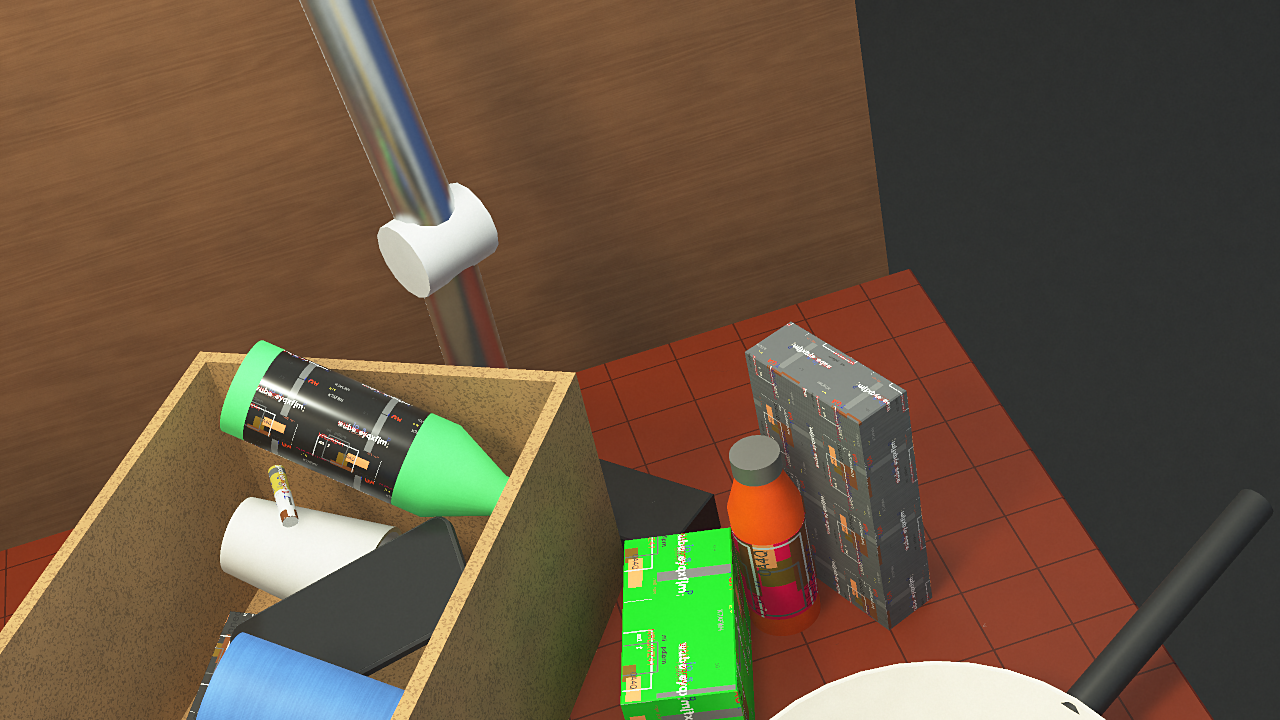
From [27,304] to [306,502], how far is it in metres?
0.273

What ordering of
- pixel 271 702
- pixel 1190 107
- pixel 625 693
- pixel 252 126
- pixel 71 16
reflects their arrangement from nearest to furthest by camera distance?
1. pixel 271 702
2. pixel 625 693
3. pixel 71 16
4. pixel 252 126
5. pixel 1190 107

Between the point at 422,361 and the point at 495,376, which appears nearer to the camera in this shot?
the point at 495,376

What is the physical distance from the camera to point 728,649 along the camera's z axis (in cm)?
104.4

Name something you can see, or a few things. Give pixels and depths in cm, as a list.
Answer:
- phone (370,603): 109.8 cm
- bottle (771,539): 110.1 cm

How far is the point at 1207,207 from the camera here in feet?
9.011

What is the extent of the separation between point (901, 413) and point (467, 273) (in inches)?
13.07

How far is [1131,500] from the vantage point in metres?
2.321

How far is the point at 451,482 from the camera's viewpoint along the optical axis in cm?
109.4

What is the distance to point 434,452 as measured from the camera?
3.581 feet

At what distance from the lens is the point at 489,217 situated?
1.228m

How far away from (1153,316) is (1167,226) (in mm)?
209

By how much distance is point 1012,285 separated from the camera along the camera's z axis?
8.826 feet

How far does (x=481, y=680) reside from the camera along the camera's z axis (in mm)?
1007

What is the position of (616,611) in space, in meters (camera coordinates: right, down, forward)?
(-0.015, 0.161, 1.195)

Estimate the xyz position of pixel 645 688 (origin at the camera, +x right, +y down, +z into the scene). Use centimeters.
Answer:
(0.3, 18.1, 103.3)

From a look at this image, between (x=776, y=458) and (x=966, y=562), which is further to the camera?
(x=966, y=562)

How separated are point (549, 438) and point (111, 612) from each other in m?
0.283
